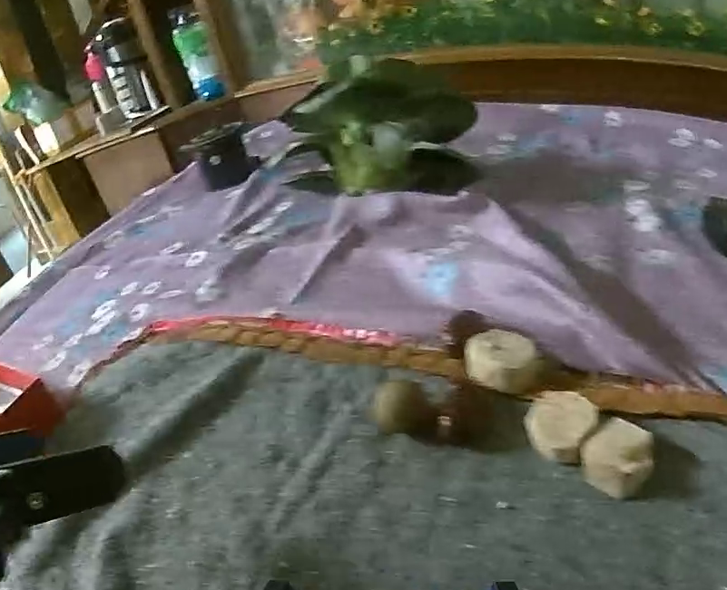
The point at column 289, row 246 lies at roughly 16.3 inches from the camera.
Of the point at column 690, row 459 and the point at column 660, row 239, the one with the larger depth is the point at column 660, row 239.
Measured from the camera, the point at column 22, row 311 is 19.6 inches away.
